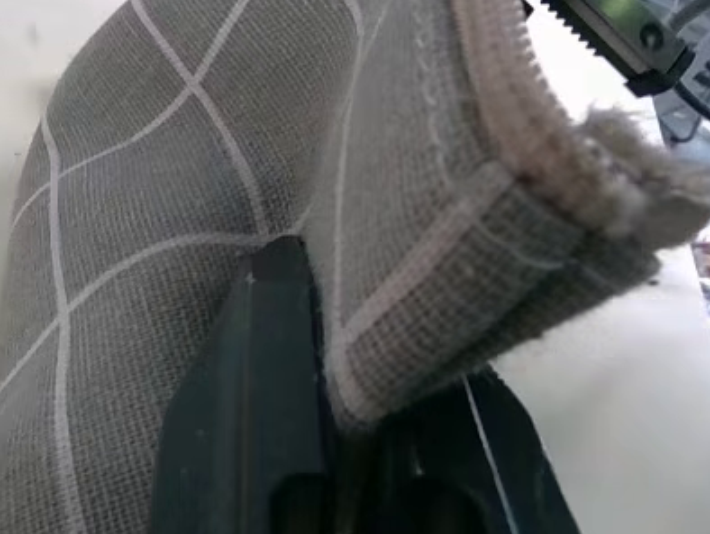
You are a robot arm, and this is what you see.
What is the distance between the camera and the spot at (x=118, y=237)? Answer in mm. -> approximately 107 millimeters
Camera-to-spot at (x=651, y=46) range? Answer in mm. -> approximately 186 millimeters
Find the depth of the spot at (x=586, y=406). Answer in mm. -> approximately 251 millimeters
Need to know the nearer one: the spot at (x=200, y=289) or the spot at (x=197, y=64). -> the spot at (x=200, y=289)
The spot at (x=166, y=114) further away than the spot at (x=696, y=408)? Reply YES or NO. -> NO
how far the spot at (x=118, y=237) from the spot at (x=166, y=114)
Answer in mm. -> approximately 26 millimeters
